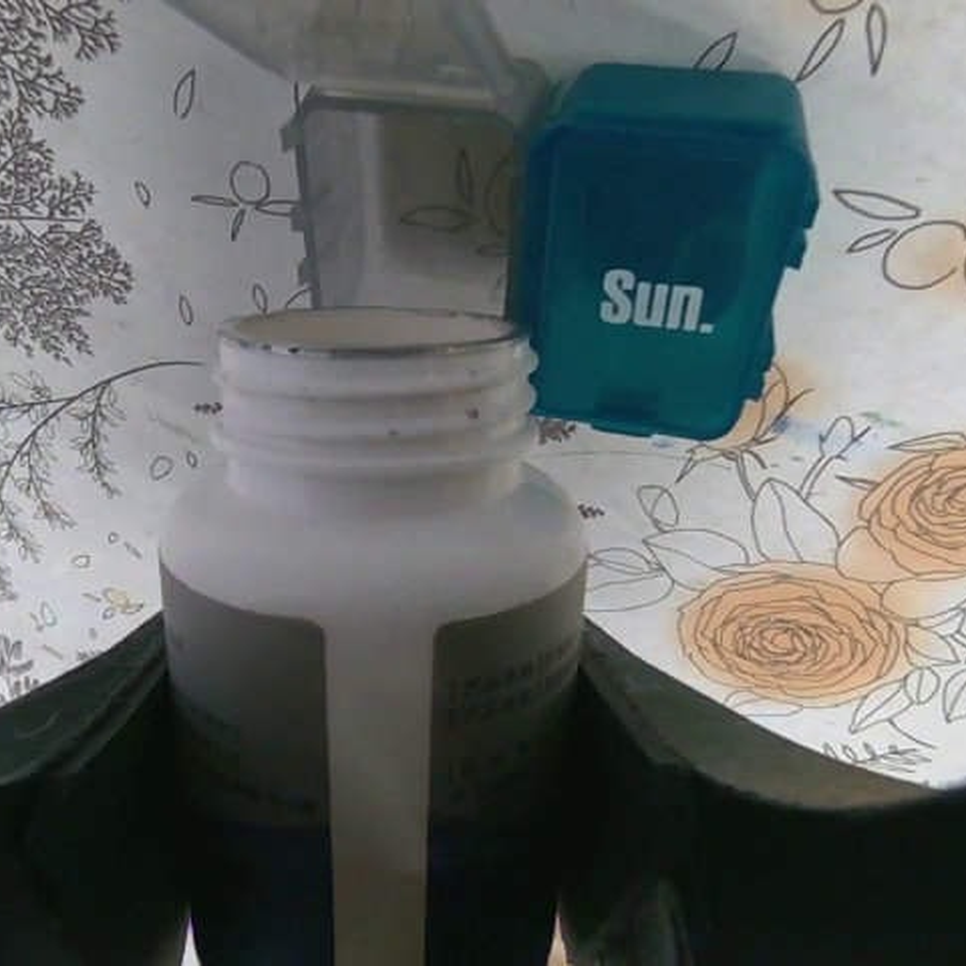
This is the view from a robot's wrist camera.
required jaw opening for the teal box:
2.9 cm.
